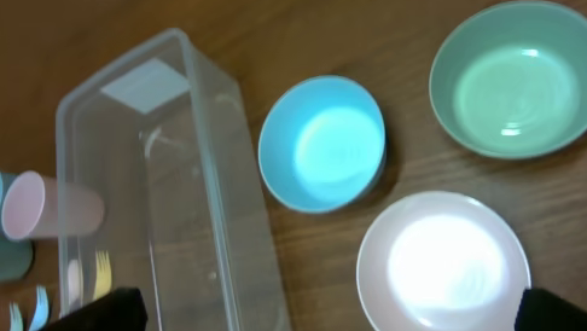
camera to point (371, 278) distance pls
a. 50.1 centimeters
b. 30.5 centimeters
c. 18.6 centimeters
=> b. 30.5 centimeters
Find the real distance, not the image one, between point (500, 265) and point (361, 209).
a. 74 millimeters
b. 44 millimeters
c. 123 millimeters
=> c. 123 millimeters
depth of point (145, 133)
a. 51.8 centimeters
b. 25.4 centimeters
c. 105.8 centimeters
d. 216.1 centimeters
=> a. 51.8 centimeters
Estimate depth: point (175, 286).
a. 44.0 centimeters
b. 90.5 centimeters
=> a. 44.0 centimeters
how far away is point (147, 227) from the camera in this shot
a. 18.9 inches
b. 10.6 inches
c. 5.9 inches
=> a. 18.9 inches
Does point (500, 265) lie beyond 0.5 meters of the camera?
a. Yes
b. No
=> b. No
